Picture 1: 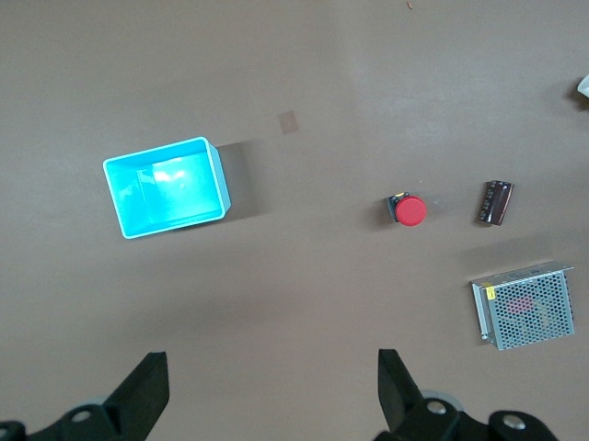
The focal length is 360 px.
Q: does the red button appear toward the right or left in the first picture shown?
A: Right
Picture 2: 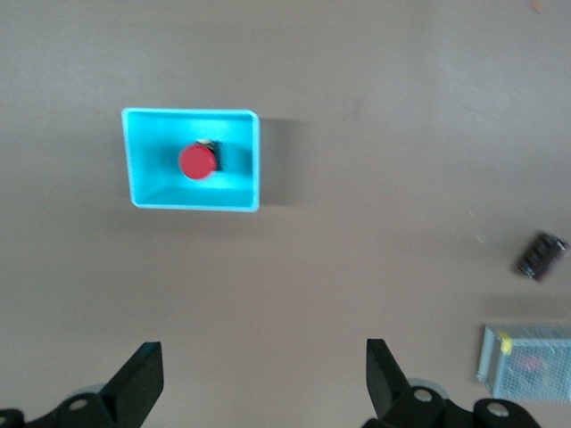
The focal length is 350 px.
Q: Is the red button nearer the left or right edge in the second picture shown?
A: Left
